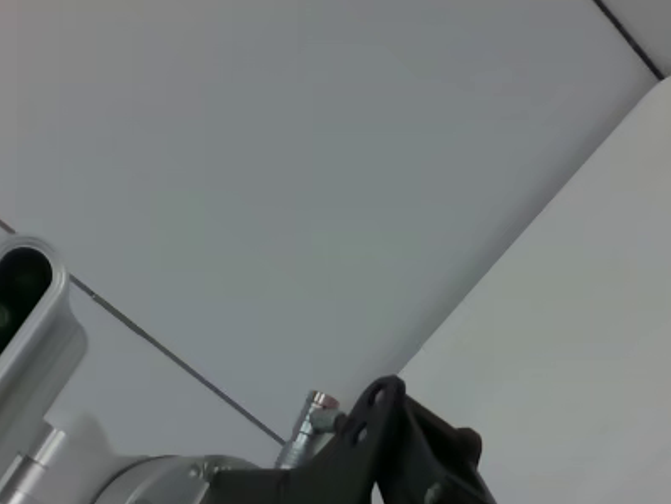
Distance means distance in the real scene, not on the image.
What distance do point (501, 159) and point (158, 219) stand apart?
268 mm

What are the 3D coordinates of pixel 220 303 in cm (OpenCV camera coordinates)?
(-8.5, 3.8, 75.3)

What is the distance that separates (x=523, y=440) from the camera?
0.61 meters

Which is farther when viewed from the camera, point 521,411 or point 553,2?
point 553,2

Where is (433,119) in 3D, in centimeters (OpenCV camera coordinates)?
(7.4, -10.0, 77.2)

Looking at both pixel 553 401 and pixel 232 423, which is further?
pixel 232 423

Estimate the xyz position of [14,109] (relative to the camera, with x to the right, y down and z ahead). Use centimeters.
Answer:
(-21.2, -9.4, 67.9)

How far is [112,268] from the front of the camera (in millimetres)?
723

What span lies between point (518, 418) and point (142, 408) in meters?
0.28

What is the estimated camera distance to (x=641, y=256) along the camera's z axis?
64.1cm

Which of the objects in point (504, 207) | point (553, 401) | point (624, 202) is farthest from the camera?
point (504, 207)

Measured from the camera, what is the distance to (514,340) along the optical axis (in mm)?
682

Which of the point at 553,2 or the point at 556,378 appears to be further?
the point at 553,2

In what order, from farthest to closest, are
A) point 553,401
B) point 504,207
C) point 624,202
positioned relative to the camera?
point 504,207, point 624,202, point 553,401

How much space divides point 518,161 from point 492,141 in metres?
0.03

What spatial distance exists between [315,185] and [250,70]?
9.6 centimetres

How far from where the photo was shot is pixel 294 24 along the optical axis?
724mm

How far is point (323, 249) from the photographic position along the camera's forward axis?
76.8 centimetres

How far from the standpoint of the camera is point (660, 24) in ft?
2.43

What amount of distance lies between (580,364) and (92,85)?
0.37 m

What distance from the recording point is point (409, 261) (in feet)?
2.60

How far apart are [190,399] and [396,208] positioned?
0.696 feet

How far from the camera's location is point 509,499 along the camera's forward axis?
58.1 cm
